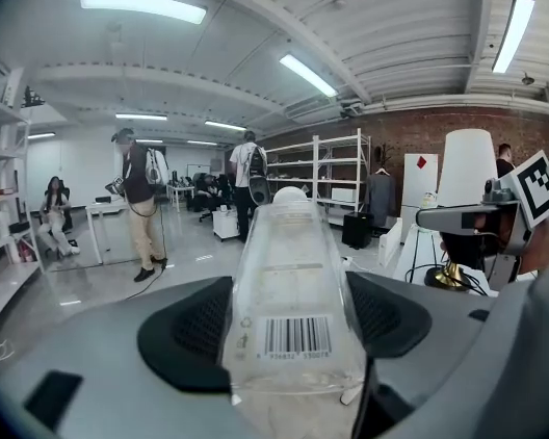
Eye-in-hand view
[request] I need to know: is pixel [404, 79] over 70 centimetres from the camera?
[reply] yes
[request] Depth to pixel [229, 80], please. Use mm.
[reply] I'd estimate 2226 millimetres.
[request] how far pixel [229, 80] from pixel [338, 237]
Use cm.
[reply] That's roughly 358.5 centimetres.
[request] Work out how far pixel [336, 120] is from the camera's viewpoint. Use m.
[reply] 3.107 metres from the camera.
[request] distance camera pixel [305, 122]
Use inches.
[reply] Roughly 142.4 inches from the viewpoint.
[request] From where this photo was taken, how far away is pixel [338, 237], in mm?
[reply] Roughly 2715 millimetres.
